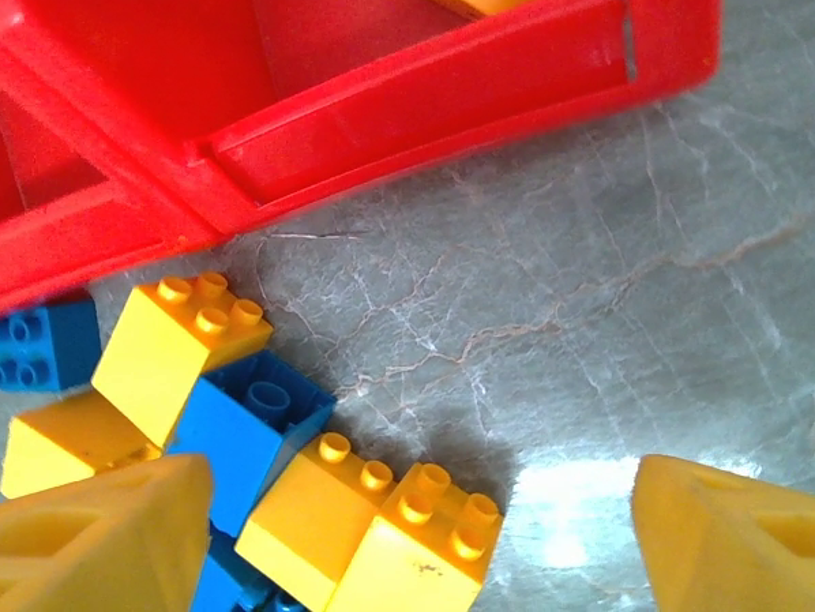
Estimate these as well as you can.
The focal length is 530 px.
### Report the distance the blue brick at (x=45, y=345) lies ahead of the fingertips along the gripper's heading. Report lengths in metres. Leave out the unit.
0.09

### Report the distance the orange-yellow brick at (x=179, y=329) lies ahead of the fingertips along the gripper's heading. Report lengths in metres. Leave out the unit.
0.06

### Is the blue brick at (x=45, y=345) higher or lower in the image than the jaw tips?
higher

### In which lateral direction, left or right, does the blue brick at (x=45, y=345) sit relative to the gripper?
left

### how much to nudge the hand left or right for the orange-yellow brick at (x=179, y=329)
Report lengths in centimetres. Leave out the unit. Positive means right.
-7

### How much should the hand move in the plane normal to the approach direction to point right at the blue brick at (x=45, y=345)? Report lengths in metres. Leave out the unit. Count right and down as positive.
[-0.14, 0.03]

